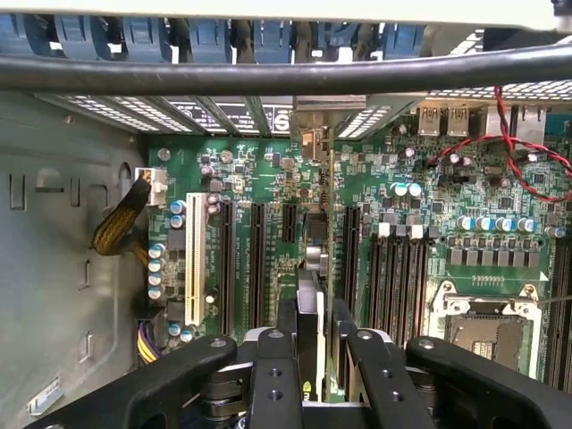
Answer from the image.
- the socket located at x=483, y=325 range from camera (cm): 23.5
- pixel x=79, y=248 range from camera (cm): 17.4
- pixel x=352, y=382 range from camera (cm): 9.8
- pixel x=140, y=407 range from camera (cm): 7.7
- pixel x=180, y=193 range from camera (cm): 23.5
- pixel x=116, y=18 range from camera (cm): 11.3
